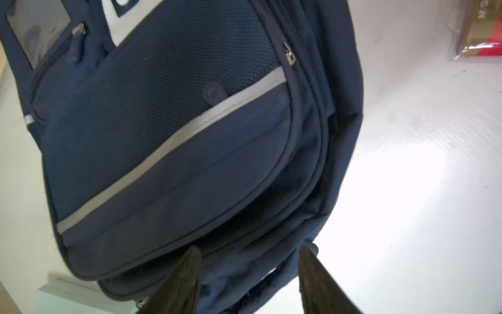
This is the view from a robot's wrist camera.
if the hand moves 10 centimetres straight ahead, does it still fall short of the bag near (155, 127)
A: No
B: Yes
A: No
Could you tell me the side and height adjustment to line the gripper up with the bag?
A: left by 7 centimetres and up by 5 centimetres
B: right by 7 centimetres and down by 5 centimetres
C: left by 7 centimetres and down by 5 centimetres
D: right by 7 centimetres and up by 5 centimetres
A: left by 7 centimetres and up by 5 centimetres
